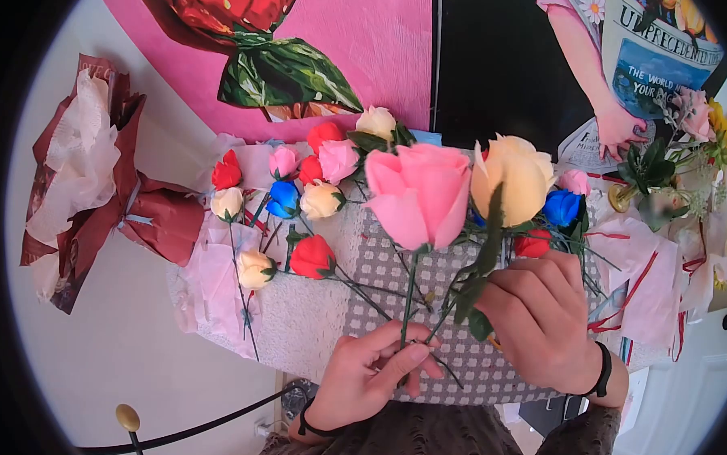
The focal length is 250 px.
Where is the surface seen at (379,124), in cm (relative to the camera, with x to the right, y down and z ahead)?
(1.9, -13.0, 29.7)

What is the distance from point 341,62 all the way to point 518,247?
33.6 cm

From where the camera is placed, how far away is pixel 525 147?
0.381 feet

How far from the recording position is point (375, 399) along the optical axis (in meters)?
0.164

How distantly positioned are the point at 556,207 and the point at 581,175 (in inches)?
3.47

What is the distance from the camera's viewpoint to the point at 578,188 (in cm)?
27.4

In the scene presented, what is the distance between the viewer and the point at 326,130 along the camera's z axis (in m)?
0.348

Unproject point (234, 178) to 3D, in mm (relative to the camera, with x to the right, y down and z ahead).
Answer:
(-233, -88, 399)

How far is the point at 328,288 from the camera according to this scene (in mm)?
349

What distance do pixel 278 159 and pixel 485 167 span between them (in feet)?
1.118

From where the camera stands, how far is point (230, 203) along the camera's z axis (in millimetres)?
380

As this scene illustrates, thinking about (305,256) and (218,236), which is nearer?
(305,256)

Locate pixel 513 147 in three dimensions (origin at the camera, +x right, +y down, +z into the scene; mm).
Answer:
(85, -46, 118)

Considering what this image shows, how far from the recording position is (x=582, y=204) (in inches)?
10.07

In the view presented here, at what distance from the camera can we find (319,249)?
12.53 inches

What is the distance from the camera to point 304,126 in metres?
0.403

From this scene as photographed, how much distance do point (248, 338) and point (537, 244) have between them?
1.474 feet

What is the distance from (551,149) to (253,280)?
54.1 centimetres

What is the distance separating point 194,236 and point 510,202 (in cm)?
52.3
